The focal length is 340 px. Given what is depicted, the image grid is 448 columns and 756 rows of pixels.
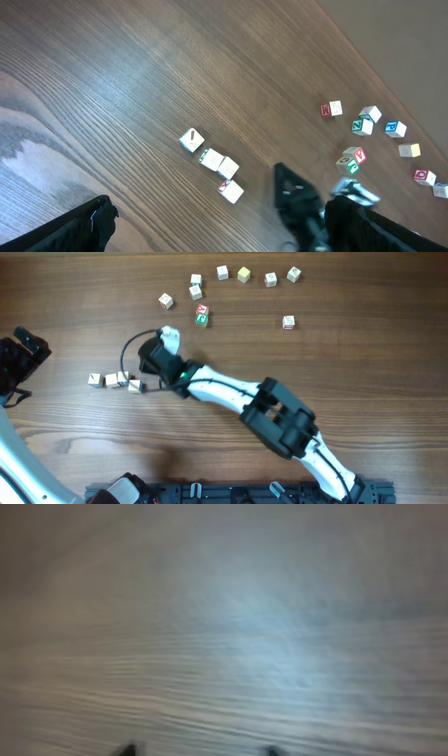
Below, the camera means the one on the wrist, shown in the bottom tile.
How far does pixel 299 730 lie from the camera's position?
0.13m

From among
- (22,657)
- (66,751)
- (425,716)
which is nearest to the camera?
(425,716)

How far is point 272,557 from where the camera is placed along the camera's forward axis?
15.2cm

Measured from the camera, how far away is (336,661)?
0.13 m

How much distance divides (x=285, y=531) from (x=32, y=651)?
245mm

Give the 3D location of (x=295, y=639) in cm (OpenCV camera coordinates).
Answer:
(2.9, 0.4, 14.0)

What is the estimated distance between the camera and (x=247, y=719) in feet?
0.48

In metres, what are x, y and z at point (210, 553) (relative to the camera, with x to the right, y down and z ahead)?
(-0.007, -0.040, 0.174)

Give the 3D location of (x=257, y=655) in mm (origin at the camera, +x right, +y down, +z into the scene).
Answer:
(15, 11, 149)

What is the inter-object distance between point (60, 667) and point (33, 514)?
0.576 ft

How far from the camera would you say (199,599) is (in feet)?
0.57

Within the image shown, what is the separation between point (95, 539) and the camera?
245 millimetres

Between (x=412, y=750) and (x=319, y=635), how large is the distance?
49mm

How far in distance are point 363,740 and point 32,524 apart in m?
0.35

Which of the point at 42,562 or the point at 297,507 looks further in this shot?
the point at 42,562

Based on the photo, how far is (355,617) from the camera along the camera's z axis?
0.13m

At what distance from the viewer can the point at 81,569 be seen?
0.25 m

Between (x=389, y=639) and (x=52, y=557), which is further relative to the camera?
(x=52, y=557)

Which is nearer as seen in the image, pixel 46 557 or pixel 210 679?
pixel 210 679

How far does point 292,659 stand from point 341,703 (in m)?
0.03

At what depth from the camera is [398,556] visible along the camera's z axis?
0.12 m

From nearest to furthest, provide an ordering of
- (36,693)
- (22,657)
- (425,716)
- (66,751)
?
(425,716), (66,751), (36,693), (22,657)

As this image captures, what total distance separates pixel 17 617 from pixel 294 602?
11.28 inches
